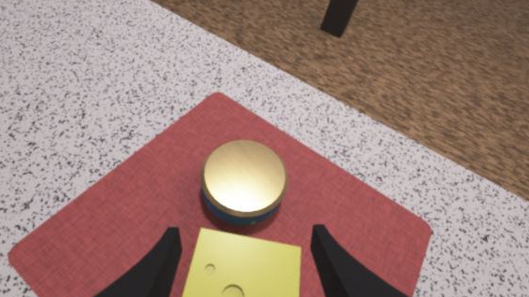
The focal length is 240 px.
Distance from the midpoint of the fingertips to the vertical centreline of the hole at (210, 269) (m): 0.021
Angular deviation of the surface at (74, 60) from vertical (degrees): 90
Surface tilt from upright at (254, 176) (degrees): 90
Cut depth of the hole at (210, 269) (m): 0.003
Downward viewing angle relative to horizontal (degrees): 54
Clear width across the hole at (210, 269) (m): 0.008
